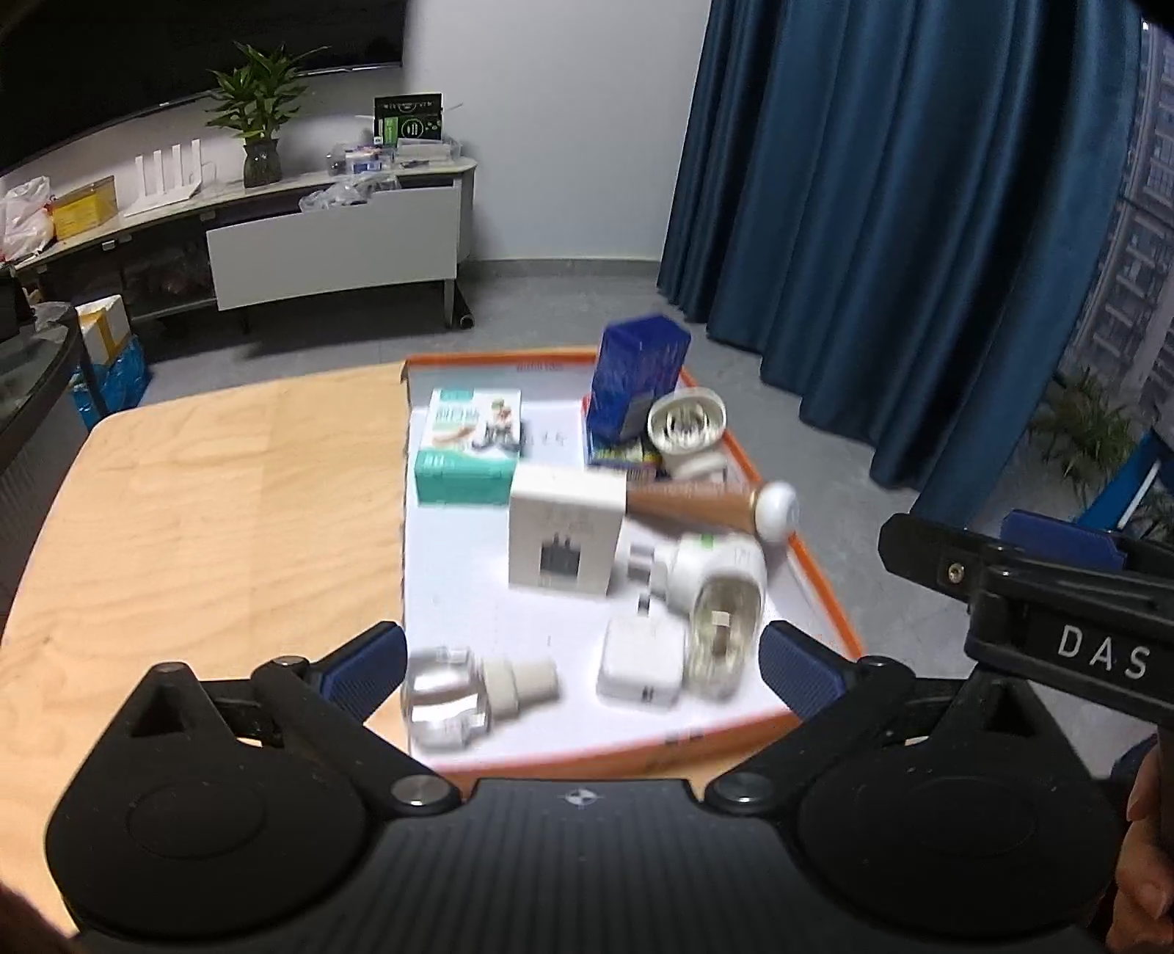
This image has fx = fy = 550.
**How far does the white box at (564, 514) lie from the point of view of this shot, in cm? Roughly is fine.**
~27 cm.

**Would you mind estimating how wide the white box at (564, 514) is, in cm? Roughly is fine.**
~6 cm.

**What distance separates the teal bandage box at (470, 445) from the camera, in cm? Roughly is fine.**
~36 cm.

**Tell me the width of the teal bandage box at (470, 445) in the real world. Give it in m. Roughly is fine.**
~0.07 m.

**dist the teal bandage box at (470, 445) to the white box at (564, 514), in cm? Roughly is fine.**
~12 cm.

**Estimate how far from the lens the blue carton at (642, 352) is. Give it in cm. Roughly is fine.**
~35 cm.

